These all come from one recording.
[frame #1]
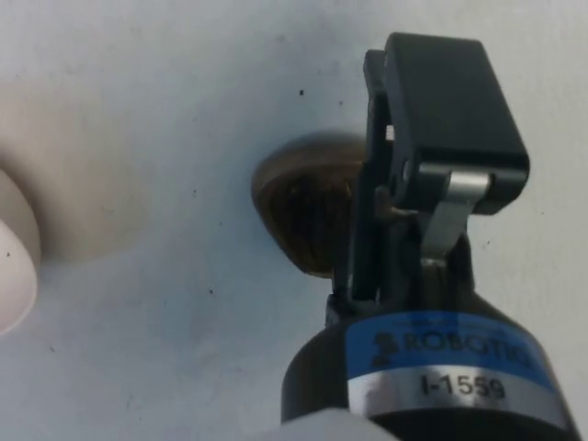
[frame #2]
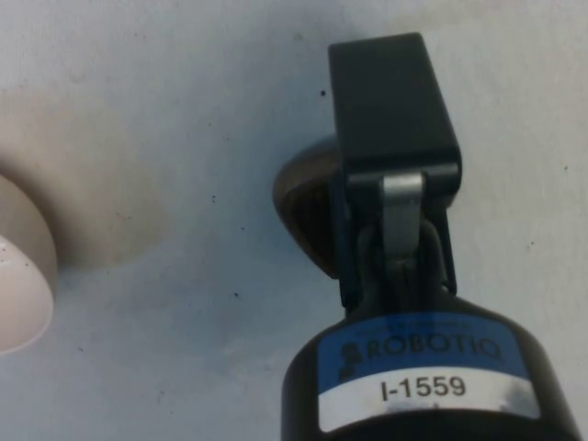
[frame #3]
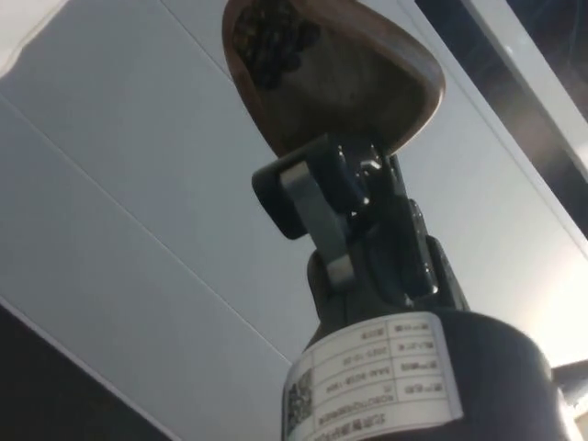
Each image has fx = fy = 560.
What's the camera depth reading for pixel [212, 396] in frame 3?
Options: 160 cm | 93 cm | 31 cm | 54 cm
160 cm
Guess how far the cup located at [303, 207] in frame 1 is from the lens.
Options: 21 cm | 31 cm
31 cm
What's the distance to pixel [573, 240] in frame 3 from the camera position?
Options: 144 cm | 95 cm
144 cm
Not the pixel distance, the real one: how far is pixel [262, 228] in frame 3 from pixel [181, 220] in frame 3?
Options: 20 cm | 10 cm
20 cm
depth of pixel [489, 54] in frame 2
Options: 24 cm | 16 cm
24 cm
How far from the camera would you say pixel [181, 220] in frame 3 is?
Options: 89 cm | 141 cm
141 cm
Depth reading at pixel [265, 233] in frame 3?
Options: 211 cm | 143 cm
143 cm
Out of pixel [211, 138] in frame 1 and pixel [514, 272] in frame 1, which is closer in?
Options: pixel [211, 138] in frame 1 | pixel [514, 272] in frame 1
pixel [211, 138] in frame 1
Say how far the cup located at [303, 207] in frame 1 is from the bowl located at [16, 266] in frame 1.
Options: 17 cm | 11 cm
17 cm
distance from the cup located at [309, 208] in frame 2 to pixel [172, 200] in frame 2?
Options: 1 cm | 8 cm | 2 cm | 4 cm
8 cm
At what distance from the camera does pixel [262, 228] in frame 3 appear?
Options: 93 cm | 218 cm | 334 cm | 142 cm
142 cm
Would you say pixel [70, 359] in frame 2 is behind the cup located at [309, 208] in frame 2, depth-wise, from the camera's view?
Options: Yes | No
Yes
